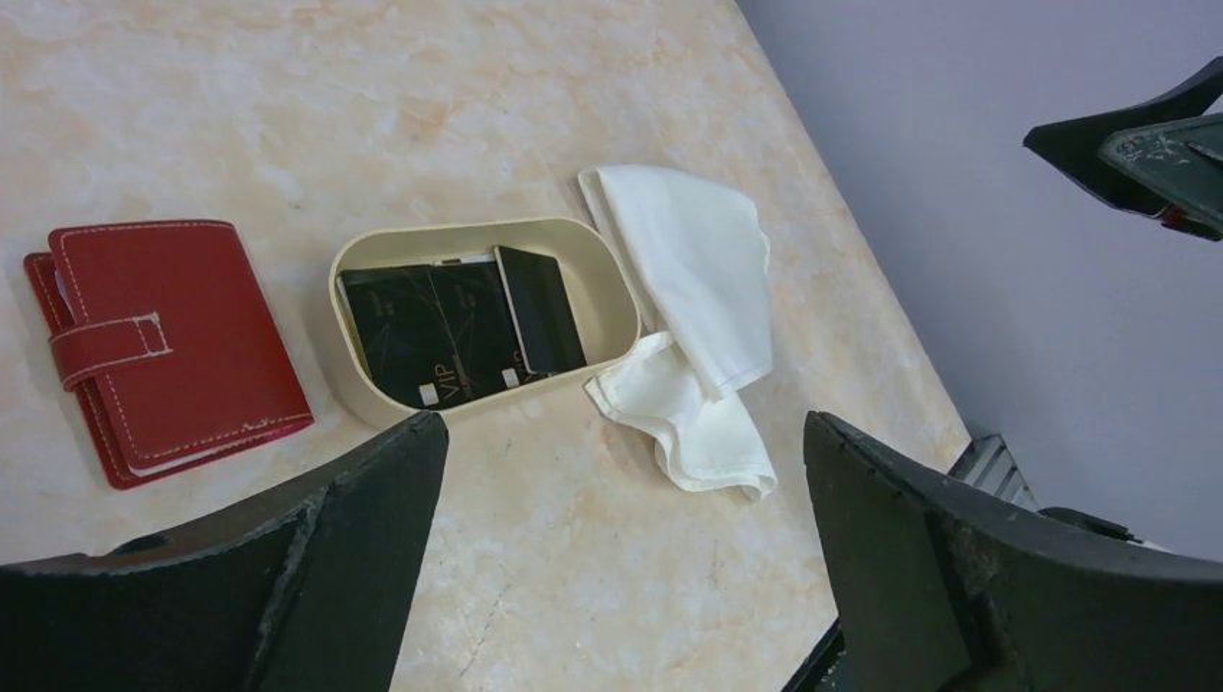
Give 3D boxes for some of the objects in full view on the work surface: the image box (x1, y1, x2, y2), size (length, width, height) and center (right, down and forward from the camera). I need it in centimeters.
1. red leather wallet: [25, 221, 313, 489], [10.7, 7.6, 2.6], [-18.8, 0.1, 26.9] cm

